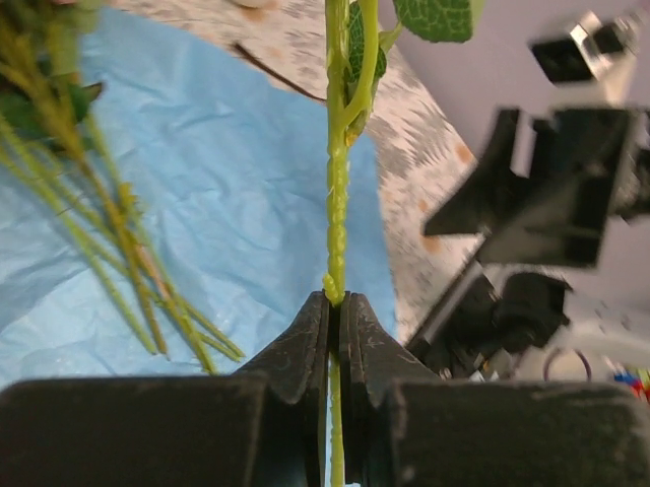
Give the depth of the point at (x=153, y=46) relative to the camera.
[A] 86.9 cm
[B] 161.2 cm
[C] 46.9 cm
[C] 46.9 cm
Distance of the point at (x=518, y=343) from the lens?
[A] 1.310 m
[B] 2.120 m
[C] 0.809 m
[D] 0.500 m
[D] 0.500 m
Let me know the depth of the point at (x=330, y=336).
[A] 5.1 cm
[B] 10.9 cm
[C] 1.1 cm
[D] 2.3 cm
[B] 10.9 cm
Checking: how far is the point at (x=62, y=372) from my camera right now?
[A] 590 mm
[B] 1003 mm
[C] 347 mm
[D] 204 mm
[C] 347 mm
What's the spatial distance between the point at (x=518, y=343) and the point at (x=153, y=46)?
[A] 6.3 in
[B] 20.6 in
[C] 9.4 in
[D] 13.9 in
[B] 20.6 in
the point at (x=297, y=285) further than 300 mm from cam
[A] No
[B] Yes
[B] Yes
